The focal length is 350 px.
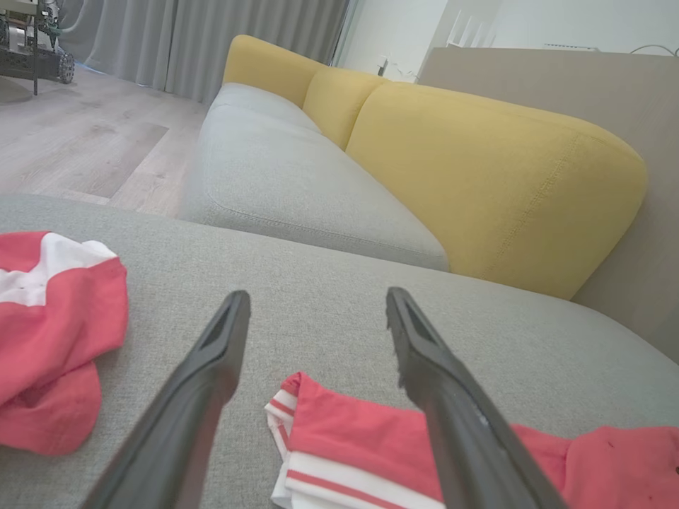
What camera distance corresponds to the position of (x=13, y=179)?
3.239 feet

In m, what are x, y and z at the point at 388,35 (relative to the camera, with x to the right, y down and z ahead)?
(0.308, -1.374, 2.232)

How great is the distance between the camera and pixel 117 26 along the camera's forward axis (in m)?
2.843

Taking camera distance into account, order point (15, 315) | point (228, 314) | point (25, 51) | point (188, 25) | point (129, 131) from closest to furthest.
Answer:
1. point (228, 314)
2. point (15, 315)
3. point (129, 131)
4. point (25, 51)
5. point (188, 25)

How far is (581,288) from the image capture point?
33.62 inches

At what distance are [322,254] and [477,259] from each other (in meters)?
0.463

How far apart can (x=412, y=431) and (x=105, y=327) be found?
0.189m

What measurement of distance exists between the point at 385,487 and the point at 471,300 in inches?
13.05

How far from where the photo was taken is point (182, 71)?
122.96 inches

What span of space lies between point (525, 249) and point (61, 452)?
78.3 centimetres

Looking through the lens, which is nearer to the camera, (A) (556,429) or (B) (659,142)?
(A) (556,429)

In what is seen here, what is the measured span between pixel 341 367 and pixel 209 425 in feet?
0.653

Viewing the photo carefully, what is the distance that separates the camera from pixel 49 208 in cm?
33.8

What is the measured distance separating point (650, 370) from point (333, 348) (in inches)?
19.09

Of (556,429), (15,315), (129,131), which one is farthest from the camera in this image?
(129,131)

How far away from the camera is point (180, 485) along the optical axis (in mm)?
53

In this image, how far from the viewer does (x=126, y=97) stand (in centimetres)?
242.7

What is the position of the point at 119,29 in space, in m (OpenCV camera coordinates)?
(-1.878, -1.940, 2.856)

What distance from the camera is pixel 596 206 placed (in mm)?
709

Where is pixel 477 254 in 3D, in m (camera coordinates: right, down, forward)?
(0.298, 0.002, 0.773)

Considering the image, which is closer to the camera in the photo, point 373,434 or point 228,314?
point 228,314

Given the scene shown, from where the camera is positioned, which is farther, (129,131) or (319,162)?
(129,131)

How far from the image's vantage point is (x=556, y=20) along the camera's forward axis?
1.379m
